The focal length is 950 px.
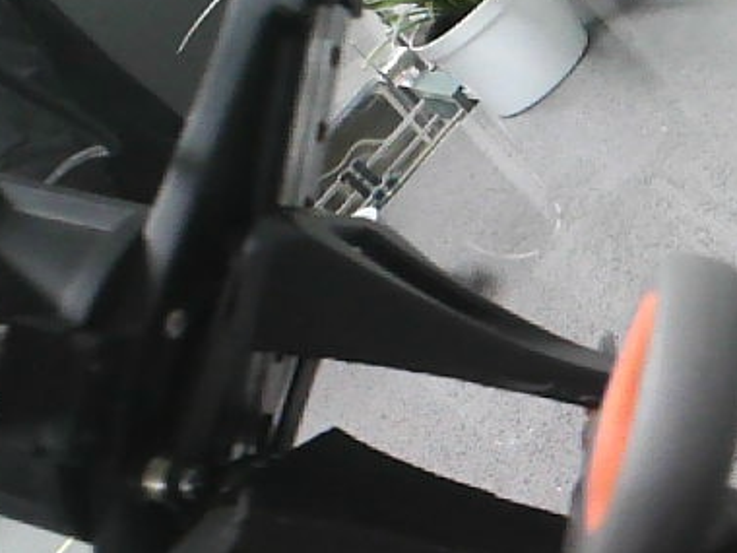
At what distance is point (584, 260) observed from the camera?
75.6 centimetres

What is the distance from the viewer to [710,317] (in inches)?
3.68

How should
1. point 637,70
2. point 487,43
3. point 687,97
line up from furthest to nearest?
point 487,43 > point 637,70 > point 687,97

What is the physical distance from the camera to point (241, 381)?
0.579 ft

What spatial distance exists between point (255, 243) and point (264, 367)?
0.091ft

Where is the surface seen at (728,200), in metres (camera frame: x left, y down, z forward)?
(-0.257, -0.055, 0.660)

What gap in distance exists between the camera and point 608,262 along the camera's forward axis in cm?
72.6

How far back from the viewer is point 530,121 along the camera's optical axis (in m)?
1.045

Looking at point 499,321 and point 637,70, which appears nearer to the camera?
point 499,321

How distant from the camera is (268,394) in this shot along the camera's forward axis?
0.188 metres

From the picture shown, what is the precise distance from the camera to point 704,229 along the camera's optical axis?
2.150ft

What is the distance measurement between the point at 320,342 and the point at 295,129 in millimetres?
39

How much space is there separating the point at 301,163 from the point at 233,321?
3.1cm

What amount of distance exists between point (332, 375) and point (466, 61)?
36.7 cm

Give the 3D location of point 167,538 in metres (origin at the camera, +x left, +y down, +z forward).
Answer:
(0.036, 0.047, 0.176)

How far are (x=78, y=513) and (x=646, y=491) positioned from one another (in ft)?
0.371

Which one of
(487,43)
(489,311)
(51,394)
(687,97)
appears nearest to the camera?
(51,394)

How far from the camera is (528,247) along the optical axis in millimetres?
845

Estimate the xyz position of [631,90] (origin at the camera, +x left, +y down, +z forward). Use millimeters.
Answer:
(-254, -180, 904)

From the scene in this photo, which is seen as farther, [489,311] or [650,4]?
[650,4]

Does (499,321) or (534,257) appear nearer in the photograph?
(499,321)

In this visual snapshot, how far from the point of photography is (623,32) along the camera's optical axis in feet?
3.349

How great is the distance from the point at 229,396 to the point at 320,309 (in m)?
0.025
